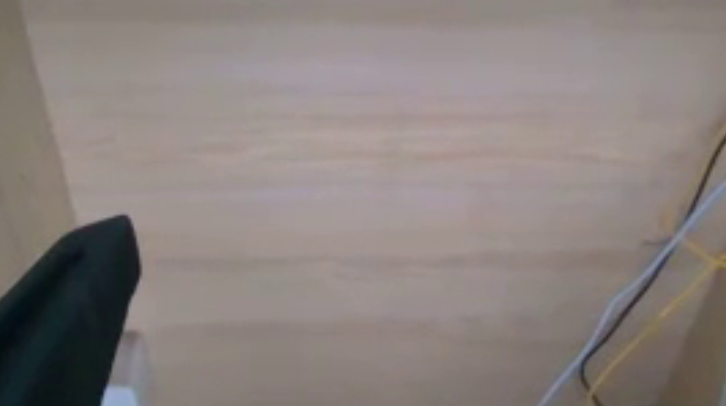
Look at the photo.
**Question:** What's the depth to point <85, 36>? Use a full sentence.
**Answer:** From the viewpoint of this photo, point <85, 36> is 77.7 centimeters away.

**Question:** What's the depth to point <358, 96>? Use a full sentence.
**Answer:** From the viewpoint of this photo, point <358, 96> is 83.8 centimeters away.

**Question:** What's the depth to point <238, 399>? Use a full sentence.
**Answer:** From the viewpoint of this photo, point <238, 399> is 114.3 centimeters away.

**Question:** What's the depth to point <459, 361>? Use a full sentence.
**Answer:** From the viewpoint of this photo, point <459, 361> is 112.2 centimeters away.

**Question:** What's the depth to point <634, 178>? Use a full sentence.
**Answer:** From the viewpoint of this photo, point <634, 178> is 93.1 centimeters away.

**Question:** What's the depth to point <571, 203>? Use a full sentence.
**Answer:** From the viewpoint of this photo, point <571, 203> is 94.9 centimeters away.

